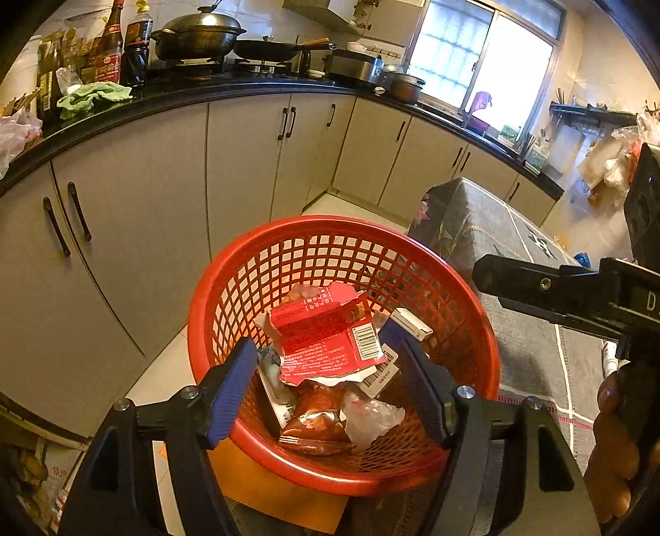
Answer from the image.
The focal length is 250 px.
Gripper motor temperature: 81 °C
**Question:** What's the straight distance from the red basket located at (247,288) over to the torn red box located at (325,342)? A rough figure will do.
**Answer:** 8 centimeters.

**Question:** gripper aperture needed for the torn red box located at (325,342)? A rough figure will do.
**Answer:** 8 centimeters.

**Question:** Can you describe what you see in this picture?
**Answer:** A red plastic basket holding discarded packaging sits in front of my gripper, with cabinets, a dark countertop, cookware and a bright window behind it.

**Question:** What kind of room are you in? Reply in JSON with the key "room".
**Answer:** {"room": "kitchen"}

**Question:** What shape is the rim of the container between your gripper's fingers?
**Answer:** Round

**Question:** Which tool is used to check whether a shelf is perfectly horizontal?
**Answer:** A spirit level

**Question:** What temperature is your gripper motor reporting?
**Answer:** 81 °C

